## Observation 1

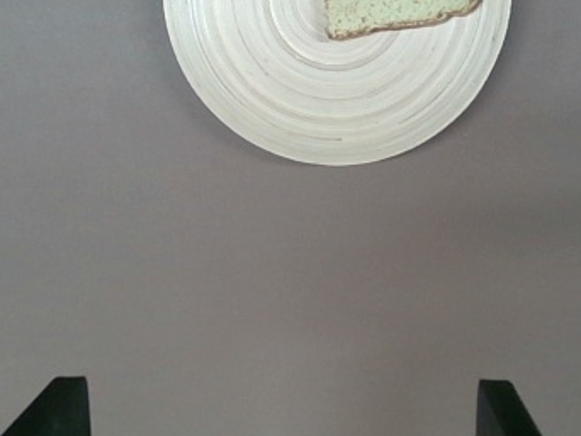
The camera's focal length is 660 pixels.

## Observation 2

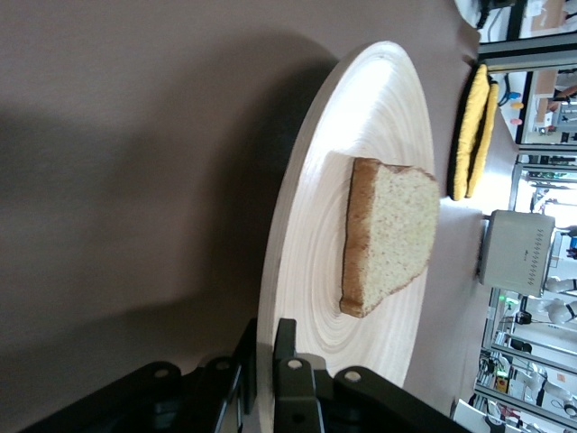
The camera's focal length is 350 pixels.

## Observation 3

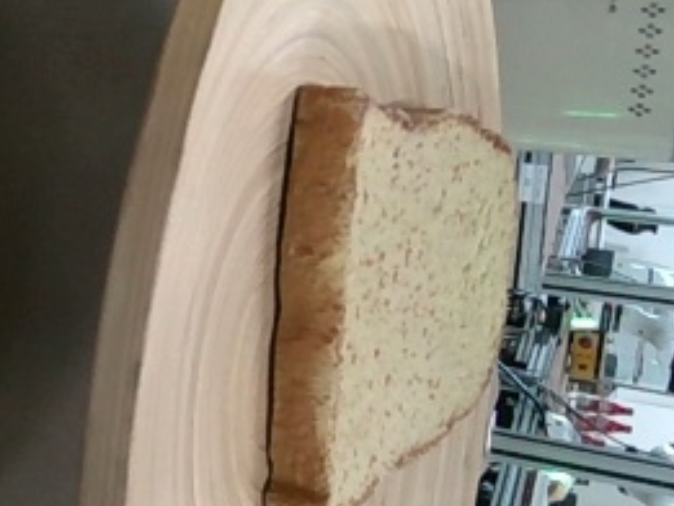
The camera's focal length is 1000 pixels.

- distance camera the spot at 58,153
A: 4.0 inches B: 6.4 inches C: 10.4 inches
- C
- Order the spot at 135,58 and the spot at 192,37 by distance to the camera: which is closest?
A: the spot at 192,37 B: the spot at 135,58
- A
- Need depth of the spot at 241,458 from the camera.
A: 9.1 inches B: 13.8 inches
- A
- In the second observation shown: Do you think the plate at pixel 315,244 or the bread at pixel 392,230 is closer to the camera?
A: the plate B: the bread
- A
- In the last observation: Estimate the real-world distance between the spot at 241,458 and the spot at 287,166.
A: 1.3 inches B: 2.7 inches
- B
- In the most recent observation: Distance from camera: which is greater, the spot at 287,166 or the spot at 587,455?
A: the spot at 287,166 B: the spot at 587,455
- B
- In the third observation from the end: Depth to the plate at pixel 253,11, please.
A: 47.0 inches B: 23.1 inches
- B
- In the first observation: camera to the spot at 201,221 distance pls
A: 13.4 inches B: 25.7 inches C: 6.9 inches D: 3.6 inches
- B
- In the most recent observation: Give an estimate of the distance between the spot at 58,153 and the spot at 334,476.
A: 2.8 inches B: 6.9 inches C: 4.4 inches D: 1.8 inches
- C
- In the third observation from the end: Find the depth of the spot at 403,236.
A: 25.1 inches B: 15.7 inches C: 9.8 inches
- A
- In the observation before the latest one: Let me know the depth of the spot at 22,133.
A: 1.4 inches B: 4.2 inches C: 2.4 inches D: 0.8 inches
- B
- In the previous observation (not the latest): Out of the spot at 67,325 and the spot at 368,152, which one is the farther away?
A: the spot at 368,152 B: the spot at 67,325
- A
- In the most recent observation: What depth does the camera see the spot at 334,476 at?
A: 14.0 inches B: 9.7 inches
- B
